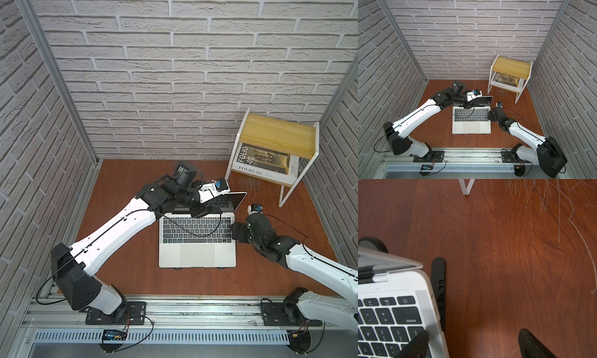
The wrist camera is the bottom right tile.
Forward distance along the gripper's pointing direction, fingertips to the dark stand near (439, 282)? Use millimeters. 120
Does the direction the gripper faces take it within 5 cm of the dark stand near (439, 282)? no
